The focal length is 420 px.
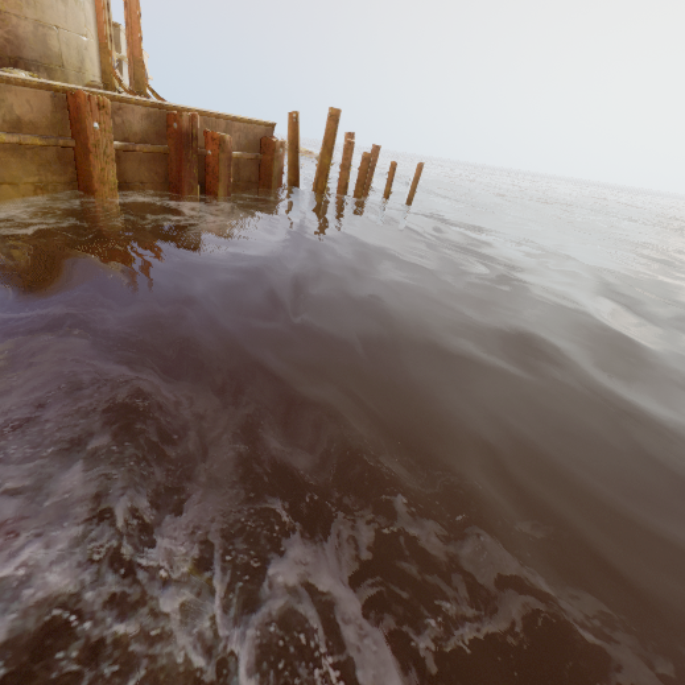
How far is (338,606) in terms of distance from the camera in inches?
89.4

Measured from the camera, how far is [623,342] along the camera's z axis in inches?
282

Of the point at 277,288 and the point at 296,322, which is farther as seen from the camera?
the point at 277,288

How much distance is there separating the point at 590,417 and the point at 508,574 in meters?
2.69

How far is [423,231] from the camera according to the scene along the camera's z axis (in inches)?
573

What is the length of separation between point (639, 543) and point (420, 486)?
1595 millimetres

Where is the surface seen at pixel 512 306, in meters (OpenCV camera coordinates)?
(3.15, -0.65, 8.09)

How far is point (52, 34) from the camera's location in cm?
774

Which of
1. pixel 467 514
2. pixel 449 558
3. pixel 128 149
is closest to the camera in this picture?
pixel 449 558

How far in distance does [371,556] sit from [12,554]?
200cm

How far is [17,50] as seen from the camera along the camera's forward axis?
7.32 metres

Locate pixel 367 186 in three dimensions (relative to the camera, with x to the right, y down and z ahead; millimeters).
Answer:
(645, -4162, 11665)

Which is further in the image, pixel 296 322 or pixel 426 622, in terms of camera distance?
pixel 296 322

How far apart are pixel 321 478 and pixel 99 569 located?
1578mm

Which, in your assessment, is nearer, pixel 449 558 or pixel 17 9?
pixel 449 558

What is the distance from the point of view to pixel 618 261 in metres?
14.6

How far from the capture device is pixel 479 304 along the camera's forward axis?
7.93m

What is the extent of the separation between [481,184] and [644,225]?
26410 mm

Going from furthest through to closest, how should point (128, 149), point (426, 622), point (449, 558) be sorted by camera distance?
1. point (128, 149)
2. point (449, 558)
3. point (426, 622)

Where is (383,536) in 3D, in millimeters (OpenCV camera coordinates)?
(269, 1296, 2762)

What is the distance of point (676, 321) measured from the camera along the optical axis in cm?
886

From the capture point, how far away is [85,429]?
303cm

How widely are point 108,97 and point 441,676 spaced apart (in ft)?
26.6
